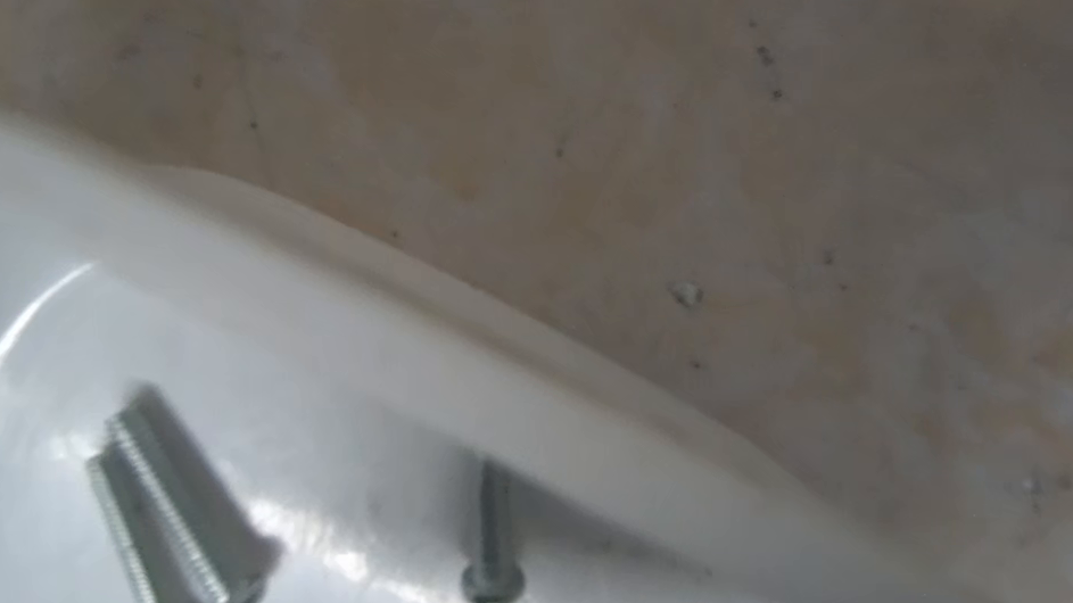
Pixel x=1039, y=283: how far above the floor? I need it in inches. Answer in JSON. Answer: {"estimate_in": 0.0}
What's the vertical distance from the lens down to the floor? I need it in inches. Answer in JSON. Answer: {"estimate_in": 4.3}
